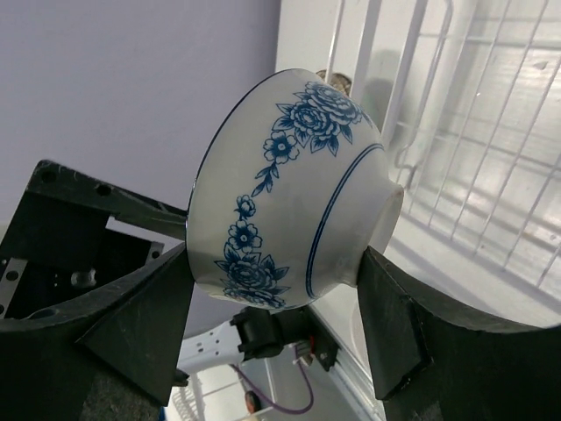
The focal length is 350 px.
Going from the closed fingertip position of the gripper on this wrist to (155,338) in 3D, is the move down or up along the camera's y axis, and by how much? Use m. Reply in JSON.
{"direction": "down", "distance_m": 0.021}

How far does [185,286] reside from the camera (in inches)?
5.24

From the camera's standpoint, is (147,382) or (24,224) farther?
(24,224)

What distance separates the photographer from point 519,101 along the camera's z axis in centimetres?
29.6

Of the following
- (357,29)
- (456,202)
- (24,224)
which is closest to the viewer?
(24,224)

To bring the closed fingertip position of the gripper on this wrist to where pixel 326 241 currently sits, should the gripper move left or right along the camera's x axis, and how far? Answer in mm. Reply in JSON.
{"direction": "right", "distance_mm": 19}

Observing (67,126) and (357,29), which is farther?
(67,126)

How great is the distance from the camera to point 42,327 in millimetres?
60

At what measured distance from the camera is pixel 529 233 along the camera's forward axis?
0.30m

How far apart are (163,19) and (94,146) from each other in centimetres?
26.5

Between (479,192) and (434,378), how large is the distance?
1.042 ft

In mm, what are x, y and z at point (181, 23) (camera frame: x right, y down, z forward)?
(-195, -340, 625)

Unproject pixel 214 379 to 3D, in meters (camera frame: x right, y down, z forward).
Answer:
(-0.246, 0.574, 1.151)

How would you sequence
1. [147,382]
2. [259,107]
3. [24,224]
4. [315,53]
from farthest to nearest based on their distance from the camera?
[315,53], [24,224], [259,107], [147,382]

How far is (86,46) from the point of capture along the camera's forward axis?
0.58 metres

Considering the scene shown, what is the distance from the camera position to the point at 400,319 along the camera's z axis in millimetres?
90

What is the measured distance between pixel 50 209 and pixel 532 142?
37.0 centimetres

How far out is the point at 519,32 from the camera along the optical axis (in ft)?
0.95

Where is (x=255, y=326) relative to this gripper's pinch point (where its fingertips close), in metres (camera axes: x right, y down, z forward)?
(-0.051, 0.189, 0.454)

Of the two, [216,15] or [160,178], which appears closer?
[216,15]

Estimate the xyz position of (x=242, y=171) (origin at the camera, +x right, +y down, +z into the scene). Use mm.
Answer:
(-15, -12, 115)

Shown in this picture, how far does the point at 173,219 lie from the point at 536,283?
0.31 meters

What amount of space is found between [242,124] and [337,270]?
2.51 inches

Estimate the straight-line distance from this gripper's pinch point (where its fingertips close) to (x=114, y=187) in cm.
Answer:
12.7

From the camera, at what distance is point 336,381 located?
2.013 feet

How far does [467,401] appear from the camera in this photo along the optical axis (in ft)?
0.20
